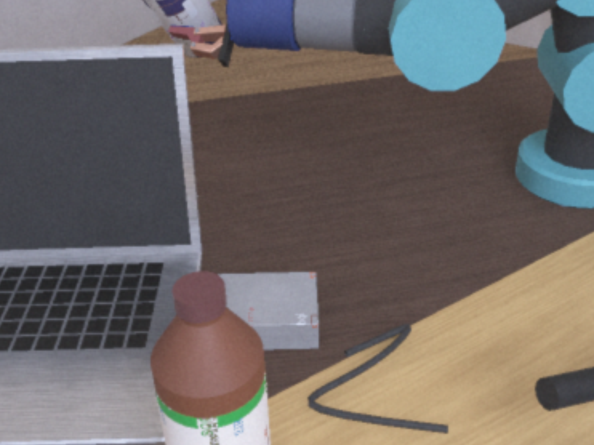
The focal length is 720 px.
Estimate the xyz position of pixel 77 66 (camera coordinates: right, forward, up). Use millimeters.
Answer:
(-189, 613, 135)

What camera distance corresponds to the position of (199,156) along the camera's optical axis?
874 mm

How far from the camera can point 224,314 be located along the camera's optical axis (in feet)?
1.376

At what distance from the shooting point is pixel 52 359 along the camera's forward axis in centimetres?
58.8

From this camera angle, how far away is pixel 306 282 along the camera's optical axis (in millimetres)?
633

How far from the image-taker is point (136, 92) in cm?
62.4

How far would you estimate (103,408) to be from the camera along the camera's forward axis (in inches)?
21.47

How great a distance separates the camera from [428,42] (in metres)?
0.597

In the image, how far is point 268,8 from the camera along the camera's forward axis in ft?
2.106

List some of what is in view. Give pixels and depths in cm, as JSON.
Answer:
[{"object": "bottle", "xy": [213, 402], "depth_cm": 41.6}, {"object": "box", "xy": [277, 306], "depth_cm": 60.8}]

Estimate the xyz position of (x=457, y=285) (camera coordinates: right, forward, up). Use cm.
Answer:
(14.8, 66.8, -5.8)

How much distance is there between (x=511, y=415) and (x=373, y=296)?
163 mm
